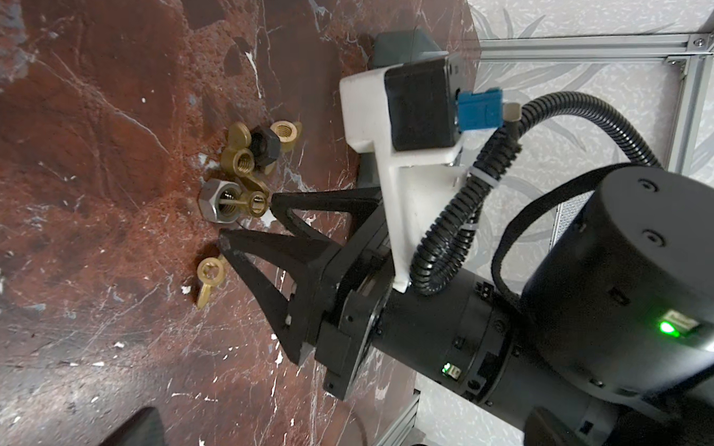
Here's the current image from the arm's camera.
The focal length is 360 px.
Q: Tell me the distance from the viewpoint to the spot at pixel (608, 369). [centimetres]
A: around 12.4 centimetres
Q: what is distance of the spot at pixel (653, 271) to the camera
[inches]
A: around 4.0 inches
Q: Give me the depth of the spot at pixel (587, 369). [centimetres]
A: around 13.0 centimetres
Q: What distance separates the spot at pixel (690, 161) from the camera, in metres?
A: around 0.636 metres
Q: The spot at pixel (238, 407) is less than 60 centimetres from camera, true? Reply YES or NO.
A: YES
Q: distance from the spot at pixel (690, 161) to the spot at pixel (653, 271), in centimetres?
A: around 73.7 centimetres
